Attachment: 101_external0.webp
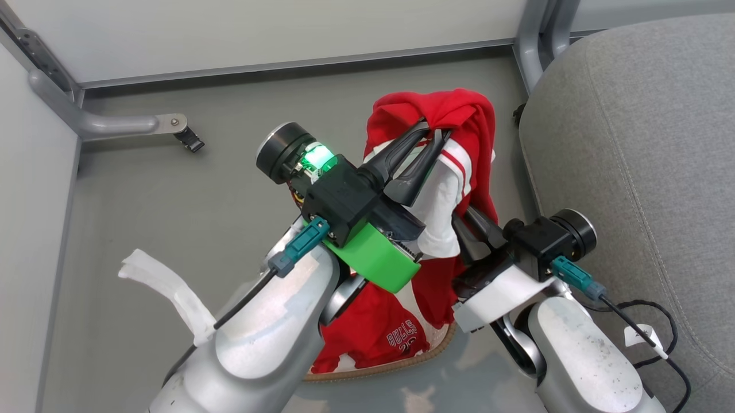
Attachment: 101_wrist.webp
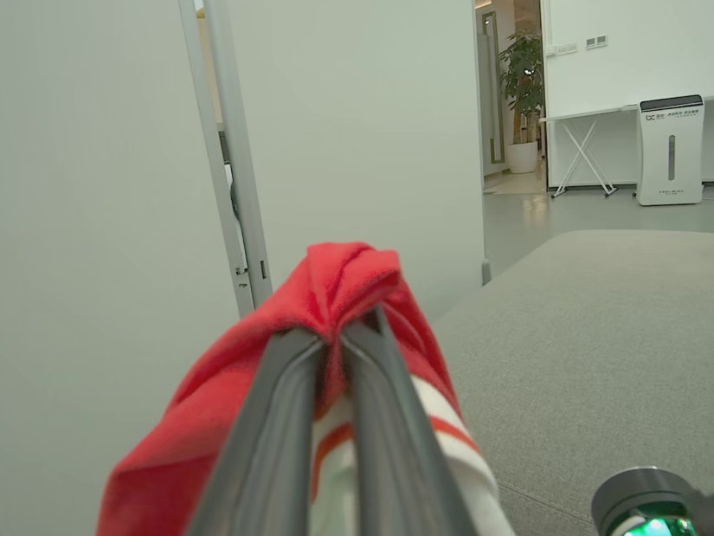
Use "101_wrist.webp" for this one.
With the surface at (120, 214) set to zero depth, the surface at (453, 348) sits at 0.09 m.
